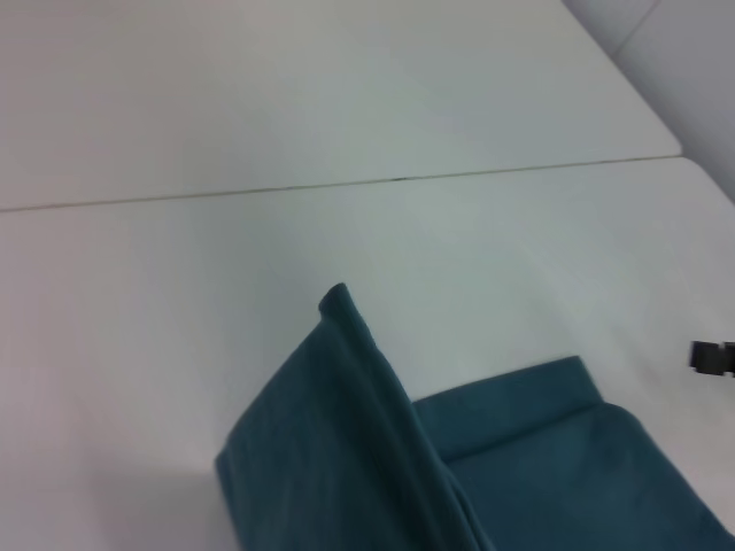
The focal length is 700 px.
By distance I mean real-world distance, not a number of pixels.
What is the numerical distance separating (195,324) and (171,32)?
0.999 feet

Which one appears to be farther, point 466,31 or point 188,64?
point 466,31

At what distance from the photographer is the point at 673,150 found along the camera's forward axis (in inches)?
34.45

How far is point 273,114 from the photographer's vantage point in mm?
608

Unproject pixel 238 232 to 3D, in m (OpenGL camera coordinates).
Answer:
(-0.089, 0.035, -0.511)

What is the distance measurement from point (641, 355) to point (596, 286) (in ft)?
0.241

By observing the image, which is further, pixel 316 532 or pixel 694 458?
pixel 694 458

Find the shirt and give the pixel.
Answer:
[345,447]

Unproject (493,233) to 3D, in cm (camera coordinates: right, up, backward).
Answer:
(12.0, 4.2, -63.1)

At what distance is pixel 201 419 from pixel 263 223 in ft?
0.558

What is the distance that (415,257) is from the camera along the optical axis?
571 mm

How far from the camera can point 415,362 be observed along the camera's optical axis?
50.4 cm

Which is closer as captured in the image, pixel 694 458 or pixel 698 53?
pixel 694 458

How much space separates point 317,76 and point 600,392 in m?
0.382

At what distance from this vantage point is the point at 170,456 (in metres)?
0.392

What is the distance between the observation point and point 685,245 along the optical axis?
75.0 cm

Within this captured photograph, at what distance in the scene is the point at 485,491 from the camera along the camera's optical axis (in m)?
0.456

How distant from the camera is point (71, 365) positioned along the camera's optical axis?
0.401m
